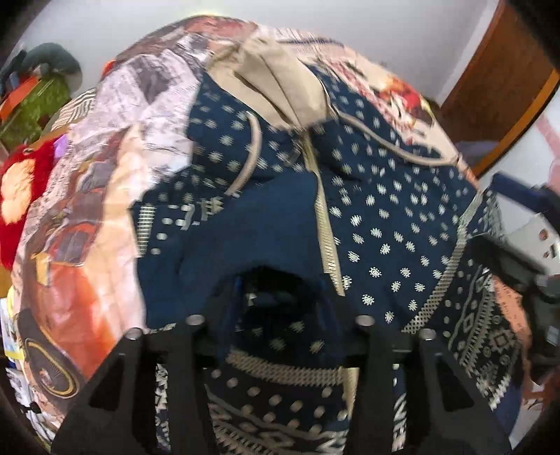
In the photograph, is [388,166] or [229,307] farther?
[388,166]

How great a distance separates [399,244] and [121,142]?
1.253 feet

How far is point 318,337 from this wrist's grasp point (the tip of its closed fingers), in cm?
7.5

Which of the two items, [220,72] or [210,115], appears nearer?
[210,115]

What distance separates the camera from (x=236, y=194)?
0.737 feet

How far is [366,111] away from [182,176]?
0.834ft

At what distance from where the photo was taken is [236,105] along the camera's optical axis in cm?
22.2

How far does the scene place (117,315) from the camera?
0.177 m

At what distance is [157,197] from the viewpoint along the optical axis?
230 millimetres

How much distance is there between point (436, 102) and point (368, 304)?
243.8 cm

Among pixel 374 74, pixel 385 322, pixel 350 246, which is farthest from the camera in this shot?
pixel 374 74

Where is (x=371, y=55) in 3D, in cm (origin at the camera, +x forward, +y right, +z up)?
(110.9, 66.9, 125.9)

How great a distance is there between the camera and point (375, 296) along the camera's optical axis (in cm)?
17.8

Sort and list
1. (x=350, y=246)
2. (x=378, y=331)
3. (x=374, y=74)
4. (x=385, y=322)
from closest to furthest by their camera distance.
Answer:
1. (x=378, y=331)
2. (x=385, y=322)
3. (x=350, y=246)
4. (x=374, y=74)

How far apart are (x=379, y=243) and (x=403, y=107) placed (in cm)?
31.8

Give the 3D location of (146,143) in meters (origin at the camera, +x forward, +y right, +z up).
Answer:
(0.234, -0.181, 0.111)

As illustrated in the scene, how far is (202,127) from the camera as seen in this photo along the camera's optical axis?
20.4cm

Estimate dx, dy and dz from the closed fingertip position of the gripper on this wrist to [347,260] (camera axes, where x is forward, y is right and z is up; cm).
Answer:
(6.5, 6.4, 0.1)

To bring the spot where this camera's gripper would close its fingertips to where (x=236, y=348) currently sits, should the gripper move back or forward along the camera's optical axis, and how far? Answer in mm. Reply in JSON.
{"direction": "forward", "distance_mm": 30}

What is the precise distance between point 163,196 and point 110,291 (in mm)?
135

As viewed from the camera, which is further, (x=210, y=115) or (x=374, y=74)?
(x=374, y=74)

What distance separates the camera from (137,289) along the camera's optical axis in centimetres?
20.2

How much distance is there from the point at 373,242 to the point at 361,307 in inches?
2.60

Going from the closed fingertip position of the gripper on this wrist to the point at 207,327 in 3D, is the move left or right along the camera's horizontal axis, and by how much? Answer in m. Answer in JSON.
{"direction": "left", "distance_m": 0.029}

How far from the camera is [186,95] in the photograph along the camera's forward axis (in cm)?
31.6

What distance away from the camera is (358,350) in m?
0.064

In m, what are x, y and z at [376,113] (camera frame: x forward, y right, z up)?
(0.245, 0.130, 0.153)
